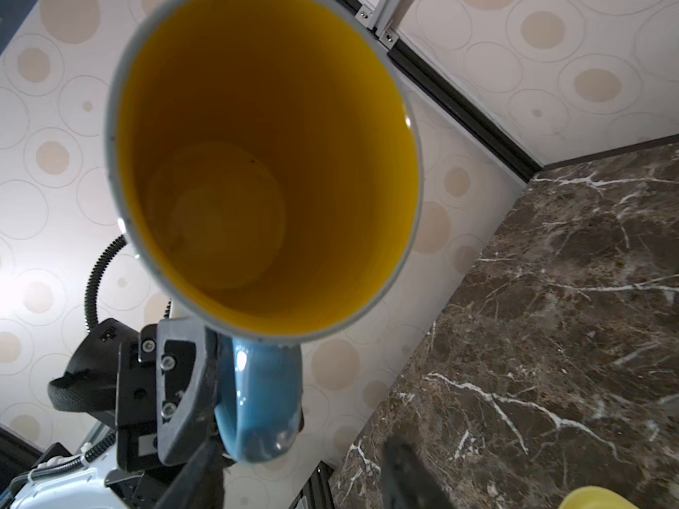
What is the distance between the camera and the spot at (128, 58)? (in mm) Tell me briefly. From the viewpoint of this photo, the spot at (128, 58) is 67 millimeters away.
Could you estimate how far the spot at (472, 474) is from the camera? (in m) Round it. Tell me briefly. Measured from the camera, the spot at (472, 474) is 0.44 meters away.
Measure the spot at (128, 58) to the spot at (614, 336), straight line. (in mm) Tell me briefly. The spot at (128, 58) and the spot at (614, 336) are 493 millimeters apart.
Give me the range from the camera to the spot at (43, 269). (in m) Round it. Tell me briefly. From the lens, the spot at (43, 269) is about 0.60 meters away.
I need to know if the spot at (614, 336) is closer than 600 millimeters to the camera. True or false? true
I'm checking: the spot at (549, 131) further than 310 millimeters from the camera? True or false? true
